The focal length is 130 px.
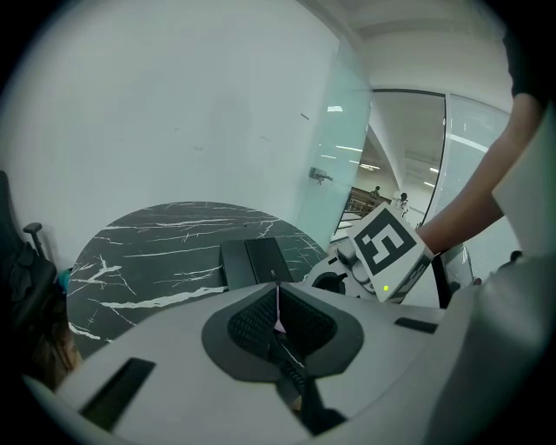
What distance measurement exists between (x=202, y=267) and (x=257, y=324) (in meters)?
0.26

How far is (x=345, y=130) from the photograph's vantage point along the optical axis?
104.4cm

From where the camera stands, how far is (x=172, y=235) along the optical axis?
1.109ft

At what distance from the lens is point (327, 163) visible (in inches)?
42.61

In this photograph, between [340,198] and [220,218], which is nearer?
[220,218]

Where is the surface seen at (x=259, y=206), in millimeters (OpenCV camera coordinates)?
(-124, -102, 892)

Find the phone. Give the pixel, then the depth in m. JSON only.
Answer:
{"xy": [255, 262], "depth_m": 0.229}

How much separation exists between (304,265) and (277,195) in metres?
0.66

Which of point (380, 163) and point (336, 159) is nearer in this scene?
point (336, 159)

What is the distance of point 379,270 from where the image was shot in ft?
0.33

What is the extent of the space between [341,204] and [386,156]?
2736mm

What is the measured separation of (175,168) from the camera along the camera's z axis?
0.53m

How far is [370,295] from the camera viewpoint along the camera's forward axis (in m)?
0.12

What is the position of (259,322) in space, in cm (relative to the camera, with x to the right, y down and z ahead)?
(-1.2, 7.0, 7.7)

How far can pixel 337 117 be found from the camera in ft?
3.08

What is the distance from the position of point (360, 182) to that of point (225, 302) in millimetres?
5183

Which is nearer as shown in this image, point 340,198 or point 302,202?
point 302,202

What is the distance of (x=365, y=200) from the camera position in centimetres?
366.8
